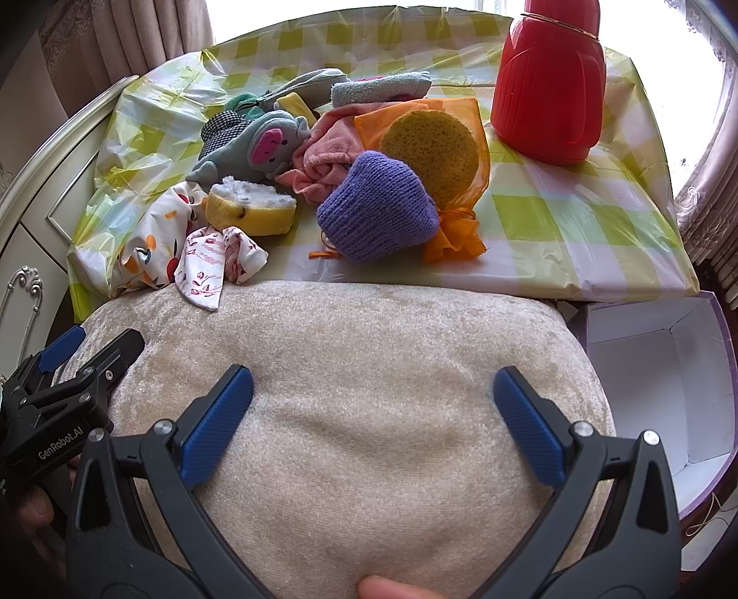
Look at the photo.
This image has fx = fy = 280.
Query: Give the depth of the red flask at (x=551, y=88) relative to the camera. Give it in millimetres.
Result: roughly 186 millimetres
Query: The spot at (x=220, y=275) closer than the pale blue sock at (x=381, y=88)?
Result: yep
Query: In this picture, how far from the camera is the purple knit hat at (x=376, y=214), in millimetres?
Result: roughly 161 millimetres
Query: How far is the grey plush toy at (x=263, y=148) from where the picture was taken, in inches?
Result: roughly 8.5 inches
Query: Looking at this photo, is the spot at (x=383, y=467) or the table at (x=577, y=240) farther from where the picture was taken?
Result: the table at (x=577, y=240)
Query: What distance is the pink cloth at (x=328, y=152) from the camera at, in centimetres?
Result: roughly 21.9 centimetres
